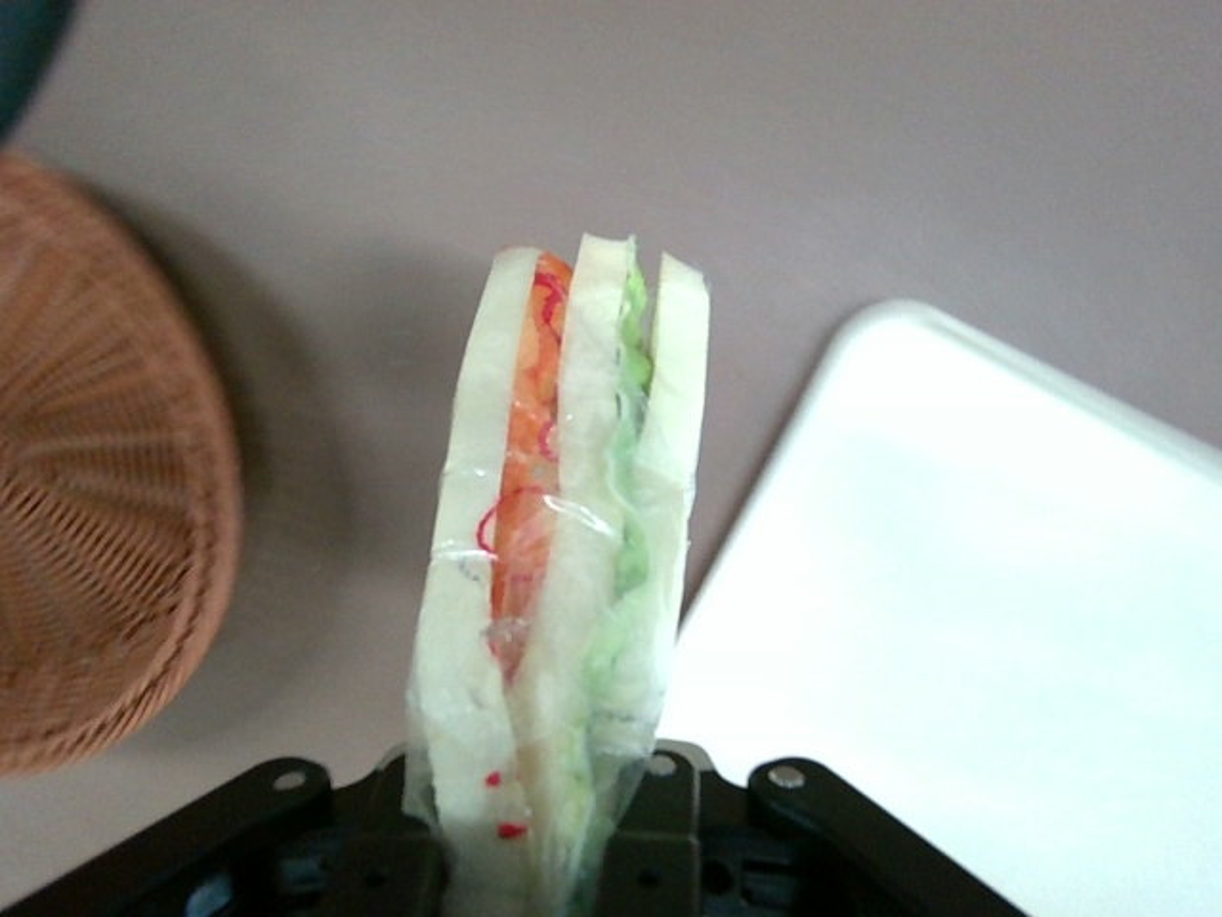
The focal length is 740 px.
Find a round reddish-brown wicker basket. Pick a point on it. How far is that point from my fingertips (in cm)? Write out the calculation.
Where the fingertips would meet: at (561, 705), depth ≈ 16.3 cm
Round reddish-brown wicker basket: at (121, 491), depth ≈ 35.2 cm
Ahead = object depth - fingertip depth = 35.2 - 16.3 = 18.9 cm
Right of the fingertips ≈ -22.4 cm
Down from the fingertips ≈ -4.1 cm
Distance = √(ahead² + right² + down²) = √(18.9² + (-22.4)² + (-4.1)²) = 29.6 cm
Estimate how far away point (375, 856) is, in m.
0.089
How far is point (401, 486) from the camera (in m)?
0.362
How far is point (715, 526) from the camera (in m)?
0.360
